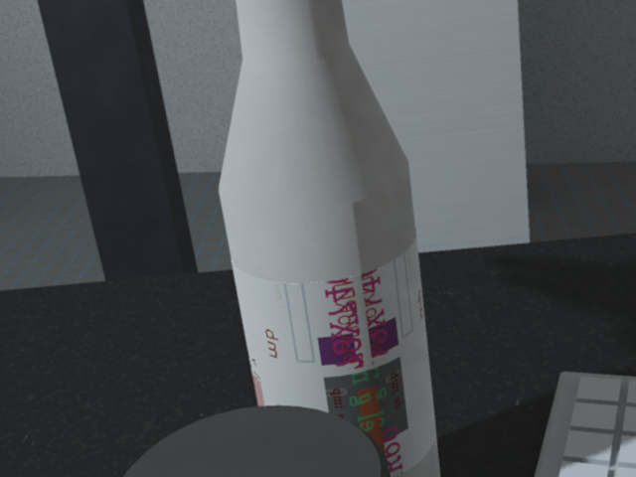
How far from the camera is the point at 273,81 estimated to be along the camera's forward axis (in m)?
0.277

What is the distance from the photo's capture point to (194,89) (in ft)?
9.454

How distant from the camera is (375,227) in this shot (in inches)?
11.23

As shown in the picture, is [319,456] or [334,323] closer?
[319,456]

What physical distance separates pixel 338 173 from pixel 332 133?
0.037ft

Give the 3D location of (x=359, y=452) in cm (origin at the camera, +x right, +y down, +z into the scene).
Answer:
(1.0, 5.2, 23.5)

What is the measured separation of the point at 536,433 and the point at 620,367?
0.062m

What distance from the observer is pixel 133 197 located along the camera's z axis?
1.546m

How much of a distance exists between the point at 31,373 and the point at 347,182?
0.283 meters

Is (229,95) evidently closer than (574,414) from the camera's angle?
No

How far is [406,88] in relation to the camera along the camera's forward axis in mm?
1477

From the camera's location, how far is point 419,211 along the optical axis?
1.556 metres

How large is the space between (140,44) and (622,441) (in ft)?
4.055

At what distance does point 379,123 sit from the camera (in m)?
0.288

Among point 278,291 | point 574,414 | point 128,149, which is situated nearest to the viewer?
point 278,291

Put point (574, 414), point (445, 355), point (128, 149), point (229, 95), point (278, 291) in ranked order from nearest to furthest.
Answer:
point (278, 291) → point (574, 414) → point (445, 355) → point (128, 149) → point (229, 95)

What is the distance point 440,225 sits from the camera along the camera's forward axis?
1.564 metres

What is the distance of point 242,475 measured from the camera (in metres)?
0.233

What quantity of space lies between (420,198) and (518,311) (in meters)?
1.064

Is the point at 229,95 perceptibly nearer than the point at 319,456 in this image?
No

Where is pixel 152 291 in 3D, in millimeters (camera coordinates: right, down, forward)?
(-97, 31, 569)

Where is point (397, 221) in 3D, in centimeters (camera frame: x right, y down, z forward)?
(2.4, -0.5, 29.2)

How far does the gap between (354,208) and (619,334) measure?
0.227m
